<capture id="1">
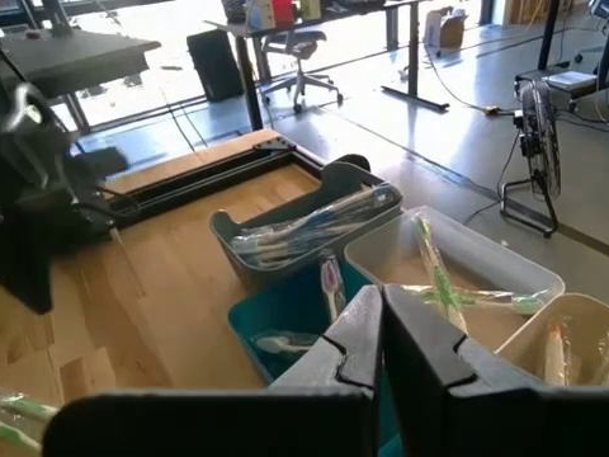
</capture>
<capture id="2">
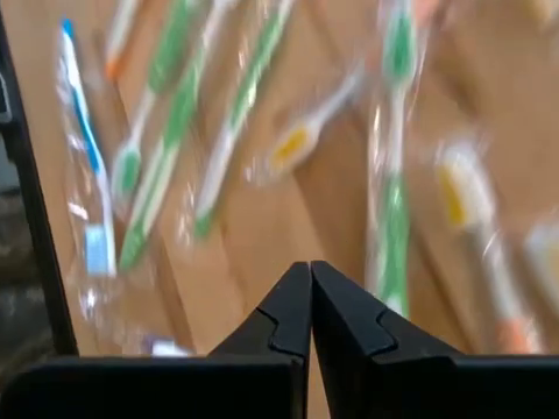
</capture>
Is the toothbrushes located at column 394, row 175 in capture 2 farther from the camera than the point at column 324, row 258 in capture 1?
no

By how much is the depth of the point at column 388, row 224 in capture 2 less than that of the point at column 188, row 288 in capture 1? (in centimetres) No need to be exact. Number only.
36

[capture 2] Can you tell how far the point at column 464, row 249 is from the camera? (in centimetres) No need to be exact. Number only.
14

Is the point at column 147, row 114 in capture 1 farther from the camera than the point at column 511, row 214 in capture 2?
yes

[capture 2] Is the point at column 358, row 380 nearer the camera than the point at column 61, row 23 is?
yes

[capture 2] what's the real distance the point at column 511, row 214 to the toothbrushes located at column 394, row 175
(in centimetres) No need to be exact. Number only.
4

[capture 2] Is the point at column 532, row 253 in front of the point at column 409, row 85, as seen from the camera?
yes

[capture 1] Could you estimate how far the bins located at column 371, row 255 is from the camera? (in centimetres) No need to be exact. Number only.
45

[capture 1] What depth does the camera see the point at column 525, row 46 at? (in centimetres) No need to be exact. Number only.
417

